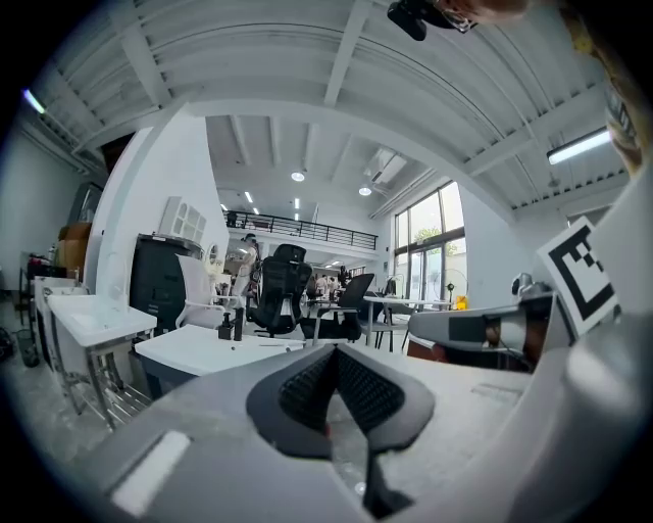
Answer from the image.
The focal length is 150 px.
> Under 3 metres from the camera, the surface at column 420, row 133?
yes
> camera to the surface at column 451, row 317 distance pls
0.11 metres
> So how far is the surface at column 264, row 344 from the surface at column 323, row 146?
5.86 metres
